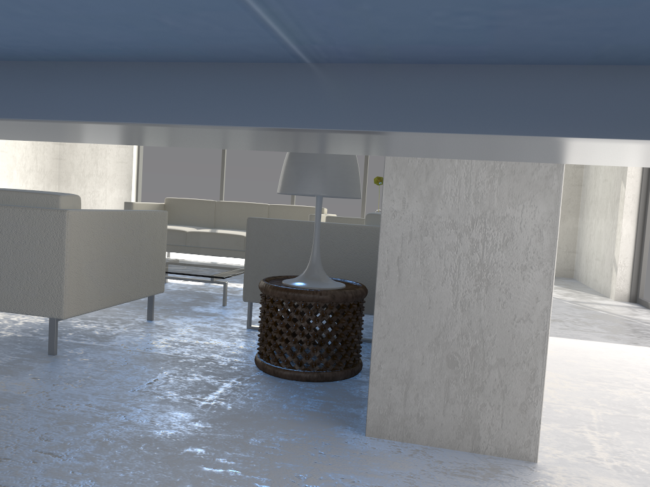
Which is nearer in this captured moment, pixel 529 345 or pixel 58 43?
pixel 58 43

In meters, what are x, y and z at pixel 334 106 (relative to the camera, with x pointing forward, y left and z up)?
(0.30, 0.00, 0.07)

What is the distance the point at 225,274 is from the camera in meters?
3.62

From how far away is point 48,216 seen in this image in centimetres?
223

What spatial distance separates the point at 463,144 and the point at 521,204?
1297 millimetres

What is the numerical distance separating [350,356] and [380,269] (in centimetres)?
72

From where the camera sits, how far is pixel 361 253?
2.76 m

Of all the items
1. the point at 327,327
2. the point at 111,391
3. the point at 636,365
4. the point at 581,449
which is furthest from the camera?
the point at 636,365

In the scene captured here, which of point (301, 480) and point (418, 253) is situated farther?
point (418, 253)

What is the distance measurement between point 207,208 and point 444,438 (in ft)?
14.7

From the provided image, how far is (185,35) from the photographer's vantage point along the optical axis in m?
0.27

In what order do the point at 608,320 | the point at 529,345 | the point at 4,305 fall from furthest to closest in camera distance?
1. the point at 608,320
2. the point at 4,305
3. the point at 529,345

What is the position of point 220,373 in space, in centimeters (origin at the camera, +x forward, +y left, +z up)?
(219, 41, -50)

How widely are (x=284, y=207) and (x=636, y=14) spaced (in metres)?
5.38

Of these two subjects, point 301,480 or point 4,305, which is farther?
point 4,305

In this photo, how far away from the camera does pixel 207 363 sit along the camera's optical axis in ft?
7.56

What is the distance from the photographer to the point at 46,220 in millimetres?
2237

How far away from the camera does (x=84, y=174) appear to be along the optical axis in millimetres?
8047

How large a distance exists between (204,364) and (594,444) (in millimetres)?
1438

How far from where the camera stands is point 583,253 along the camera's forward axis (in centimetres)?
625

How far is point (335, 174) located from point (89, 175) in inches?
269

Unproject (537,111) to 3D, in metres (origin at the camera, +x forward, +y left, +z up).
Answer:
(0.28, -0.11, 0.07)

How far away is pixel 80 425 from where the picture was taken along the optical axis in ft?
5.33
